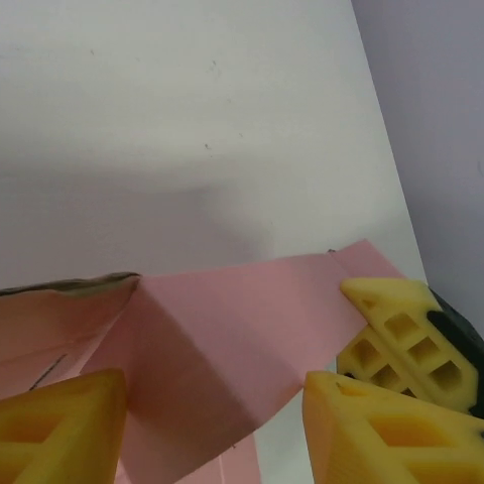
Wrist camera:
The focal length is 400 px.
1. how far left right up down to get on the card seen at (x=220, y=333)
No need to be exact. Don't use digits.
Right by zero centimetres, up by one centimetre.
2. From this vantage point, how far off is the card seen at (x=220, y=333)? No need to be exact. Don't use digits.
Ten centimetres.
